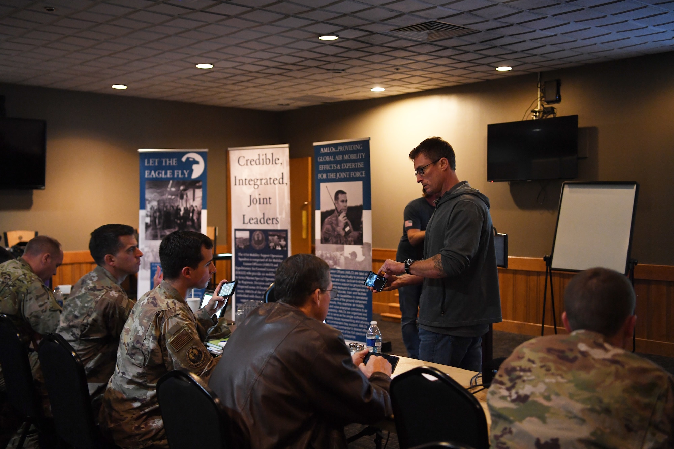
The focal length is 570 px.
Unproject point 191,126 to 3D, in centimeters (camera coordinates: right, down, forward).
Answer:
(-210, -142, 825)

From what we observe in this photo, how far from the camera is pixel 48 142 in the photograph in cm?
698

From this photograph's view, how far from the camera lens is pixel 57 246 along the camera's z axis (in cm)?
351

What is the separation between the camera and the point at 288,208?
5.45 m

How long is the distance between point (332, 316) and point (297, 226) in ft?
12.0

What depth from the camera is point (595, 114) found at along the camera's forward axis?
19.3 feet

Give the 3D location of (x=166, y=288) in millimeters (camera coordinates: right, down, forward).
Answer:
(-697, 264, 2336)

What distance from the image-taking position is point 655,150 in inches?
217

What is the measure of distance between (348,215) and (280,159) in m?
0.96

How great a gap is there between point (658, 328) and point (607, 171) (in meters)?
1.62

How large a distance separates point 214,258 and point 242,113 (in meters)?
2.61

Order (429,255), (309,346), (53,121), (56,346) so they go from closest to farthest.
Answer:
(309,346) → (56,346) → (429,255) → (53,121)

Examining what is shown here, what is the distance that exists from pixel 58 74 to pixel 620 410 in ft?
21.6

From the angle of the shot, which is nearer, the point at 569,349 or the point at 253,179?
the point at 569,349

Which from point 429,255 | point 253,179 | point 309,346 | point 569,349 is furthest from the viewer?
point 253,179

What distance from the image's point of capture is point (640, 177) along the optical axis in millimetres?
5613

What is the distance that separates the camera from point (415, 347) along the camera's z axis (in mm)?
4832

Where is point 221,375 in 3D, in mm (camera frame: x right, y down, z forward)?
(-349, 456, 1727)

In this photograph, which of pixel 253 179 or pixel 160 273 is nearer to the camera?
pixel 160 273

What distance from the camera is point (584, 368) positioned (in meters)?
1.18

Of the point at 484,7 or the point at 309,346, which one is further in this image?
the point at 484,7

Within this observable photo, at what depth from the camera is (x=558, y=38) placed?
482 cm

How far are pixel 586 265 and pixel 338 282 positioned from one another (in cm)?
239
